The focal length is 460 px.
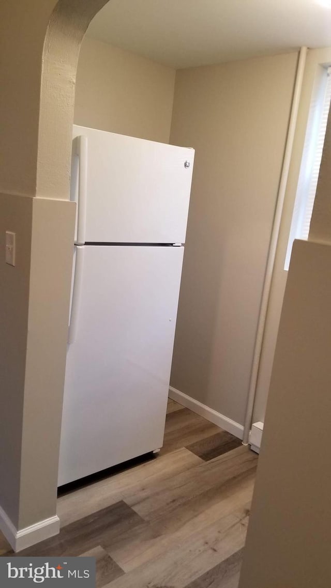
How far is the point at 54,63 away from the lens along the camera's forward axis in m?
1.54

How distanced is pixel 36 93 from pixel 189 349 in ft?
6.88

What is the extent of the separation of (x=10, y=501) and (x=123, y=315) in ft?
3.08

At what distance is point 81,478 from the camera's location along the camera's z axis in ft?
7.70

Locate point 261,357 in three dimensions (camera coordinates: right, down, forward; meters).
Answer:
(0.59, 0.39, 2.79)

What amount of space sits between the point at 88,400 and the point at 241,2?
1.93 metres

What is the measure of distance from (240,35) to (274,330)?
161cm

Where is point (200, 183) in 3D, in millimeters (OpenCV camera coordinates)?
(238, -741, 3084)

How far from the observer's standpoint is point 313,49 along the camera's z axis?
7.91 feet

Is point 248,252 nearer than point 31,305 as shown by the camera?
No

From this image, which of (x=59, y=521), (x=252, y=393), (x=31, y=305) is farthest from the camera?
(x=252, y=393)

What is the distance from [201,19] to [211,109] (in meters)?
0.75

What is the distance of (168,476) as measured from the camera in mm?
2500

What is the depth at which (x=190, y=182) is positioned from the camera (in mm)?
2346

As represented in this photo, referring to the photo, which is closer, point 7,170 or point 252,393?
point 7,170

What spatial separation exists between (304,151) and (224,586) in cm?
212

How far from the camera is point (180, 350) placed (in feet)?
10.9

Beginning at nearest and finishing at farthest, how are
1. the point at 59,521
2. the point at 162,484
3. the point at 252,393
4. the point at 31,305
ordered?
the point at 31,305, the point at 59,521, the point at 162,484, the point at 252,393

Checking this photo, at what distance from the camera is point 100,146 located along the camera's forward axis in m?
1.96

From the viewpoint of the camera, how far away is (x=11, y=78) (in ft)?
5.51

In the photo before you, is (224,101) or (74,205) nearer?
(74,205)

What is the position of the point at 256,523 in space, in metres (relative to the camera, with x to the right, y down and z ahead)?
(0.22, 0.55, 1.10)

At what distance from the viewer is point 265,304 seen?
2.72 m
